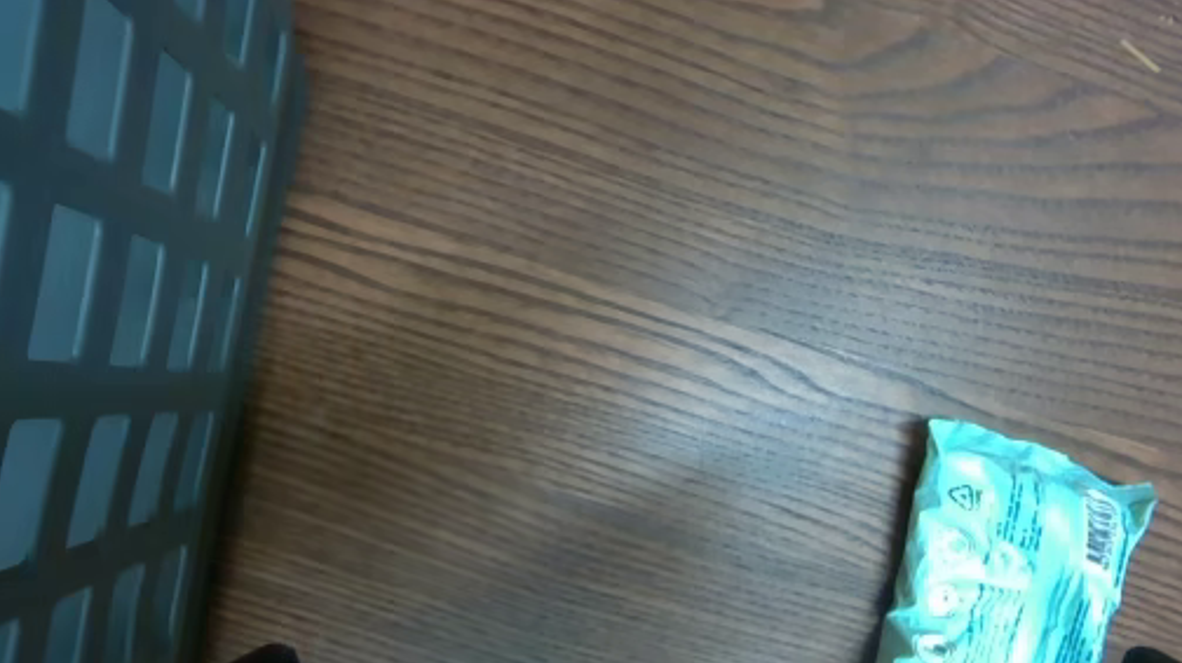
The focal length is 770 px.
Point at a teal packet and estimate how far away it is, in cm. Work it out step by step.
Pixel: (1026, 532)
Opposite edges: (895, 608), (1101, 654)
Apparent size = √((1101 - 895)² + (654 - 608)²) = 211 px
True size ≈ 6.8 cm
Depth = focal length · true size / apparent size = 770 · 6.8 / 211 = 24.8 cm
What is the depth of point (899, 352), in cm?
27.2
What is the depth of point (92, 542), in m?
0.17
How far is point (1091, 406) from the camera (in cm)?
27.8
